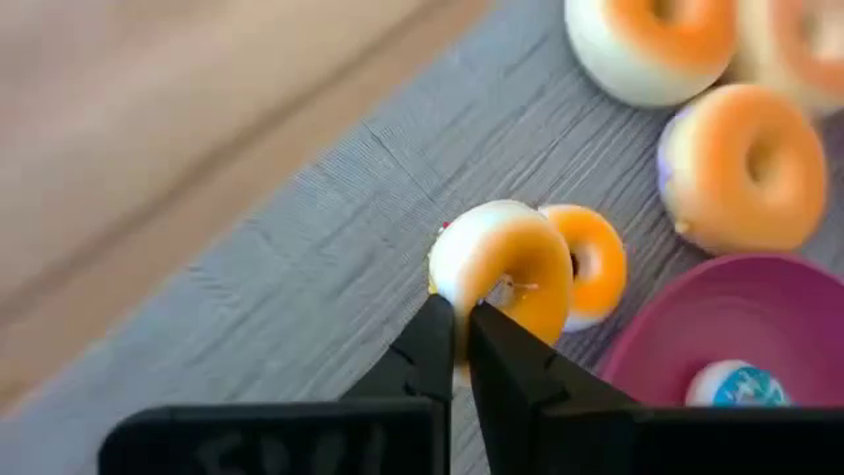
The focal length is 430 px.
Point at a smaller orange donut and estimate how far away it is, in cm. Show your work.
Location: (590, 264)
Endpoints: (577, 207), (601, 319)
Size in pixels = √((601 - 577)² + (319 - 207)²) = 115 px
Real size ≈ 4.5 cm
Distance from the camera = focal length × real size / size in pixels = 430 × 4.5 / 115 = 16.8 cm
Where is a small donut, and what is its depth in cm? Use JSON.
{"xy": [508, 257], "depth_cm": 10.7}
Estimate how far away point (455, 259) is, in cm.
10.4
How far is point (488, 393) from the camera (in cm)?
8.1
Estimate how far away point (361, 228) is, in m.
0.165
